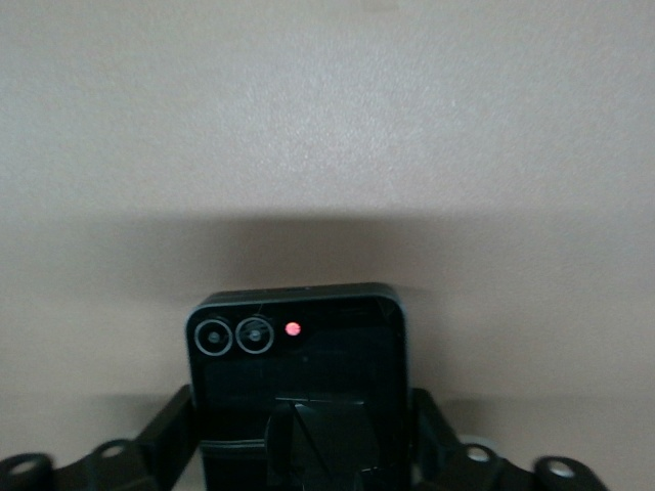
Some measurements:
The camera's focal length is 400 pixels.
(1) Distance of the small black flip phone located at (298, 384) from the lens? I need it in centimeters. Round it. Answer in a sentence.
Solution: The camera sees the small black flip phone located at (298, 384) at a depth of 13 cm.
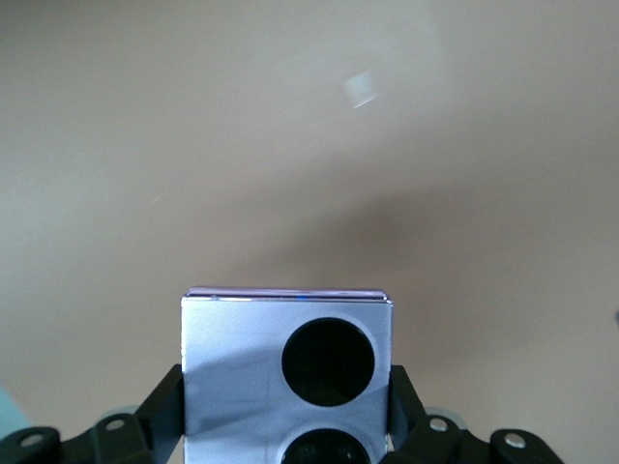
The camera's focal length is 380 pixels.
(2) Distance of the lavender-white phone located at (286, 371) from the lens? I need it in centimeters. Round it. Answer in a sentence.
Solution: The camera sees the lavender-white phone located at (286, 371) at a depth of 12 cm.
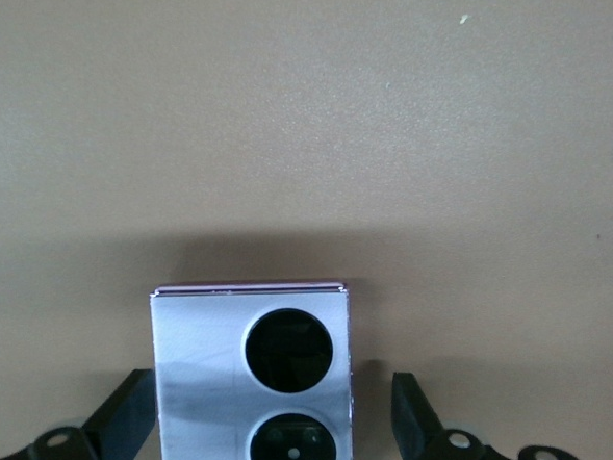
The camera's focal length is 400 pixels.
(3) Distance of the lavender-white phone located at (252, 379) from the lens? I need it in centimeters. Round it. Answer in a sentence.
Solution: The camera sees the lavender-white phone located at (252, 379) at a depth of 15 cm.
